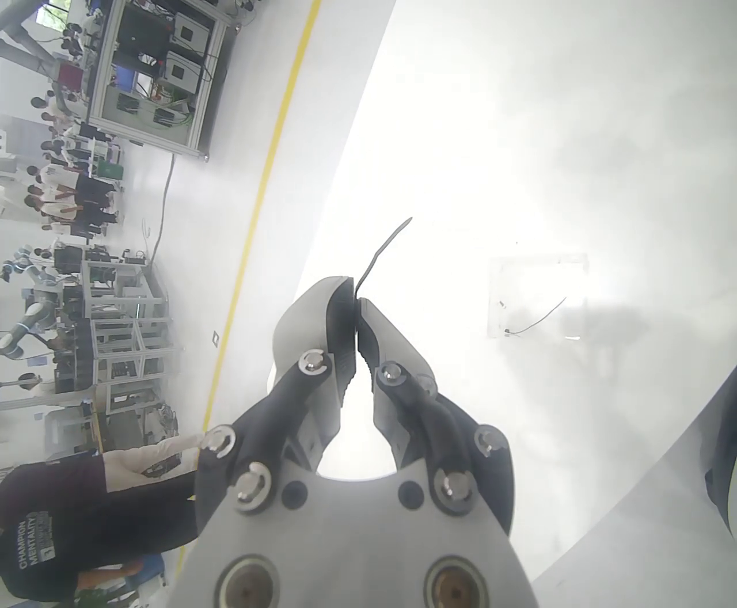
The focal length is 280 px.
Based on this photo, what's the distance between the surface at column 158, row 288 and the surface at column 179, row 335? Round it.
1.1 metres.

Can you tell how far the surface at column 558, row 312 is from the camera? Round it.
0.3 metres.

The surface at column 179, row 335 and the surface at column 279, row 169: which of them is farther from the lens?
The surface at column 179, row 335.

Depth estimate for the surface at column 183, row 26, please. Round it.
2.1 metres.

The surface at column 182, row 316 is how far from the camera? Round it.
3.2 metres.

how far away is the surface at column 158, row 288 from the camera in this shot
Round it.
3.8 metres.

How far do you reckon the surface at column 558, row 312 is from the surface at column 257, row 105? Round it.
2.5 metres.

